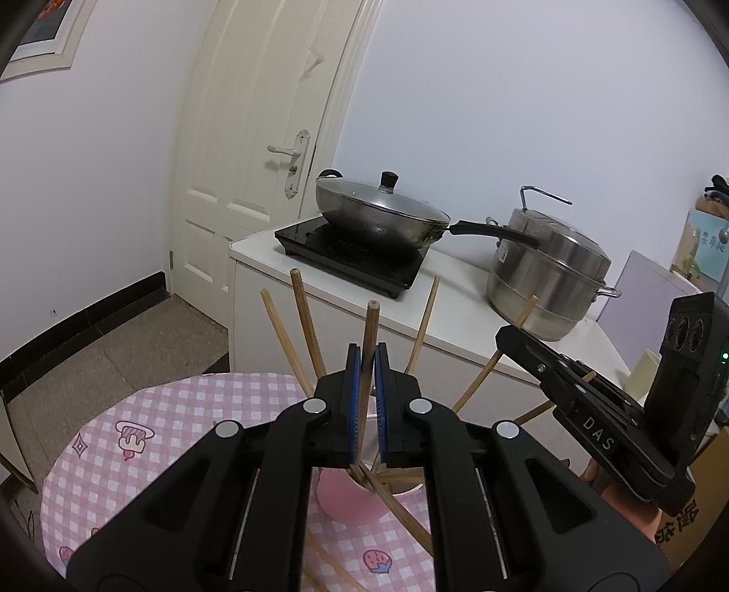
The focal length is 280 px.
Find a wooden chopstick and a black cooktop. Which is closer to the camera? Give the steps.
Wooden chopstick: pixel (287, 346), depth ≈ 14.3 cm
Black cooktop: pixel (391, 272), depth ≈ 51.4 cm
Comparison: 14.3 < 51.4
Closer: wooden chopstick
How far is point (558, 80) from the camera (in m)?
0.55
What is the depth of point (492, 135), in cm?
69.5
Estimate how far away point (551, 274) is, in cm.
46.7
